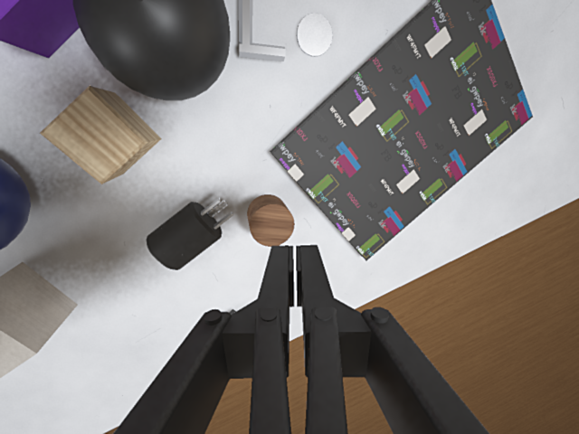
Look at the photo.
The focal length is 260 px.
### How far does the camera sit from the spot at pixel (557,226)? Reply in plain English.
In camera coordinates, the spot at pixel (557,226) has a depth of 163.4cm.

### Can you tell how far the plug located at (186,234) is from the camera? Reply in plain English.
The z-distance from the camera to the plug located at (186,234) is 17.0cm.

### which one closer to camera, the spot at pixel (173,84) or the cylinder located at (270,221)? Reply in plain English.
Between the spot at pixel (173,84) and the cylinder located at (270,221), the one that comes first in depth is the spot at pixel (173,84).

### Estimate how far from the lens the book located at (408,123) is. Reply in plain English.
The range from the camera to the book located at (408,123) is 19.7cm.

### How far is the ball located at (158,43) from me, looking through this camera? Reply in plain English.
The distance between the lens and the ball located at (158,43) is 10.7cm.

### Along the viewing direction, how far away is the coin located at (314,34)? Reply in plain English.
The range from the camera to the coin located at (314,34) is 17.2cm.

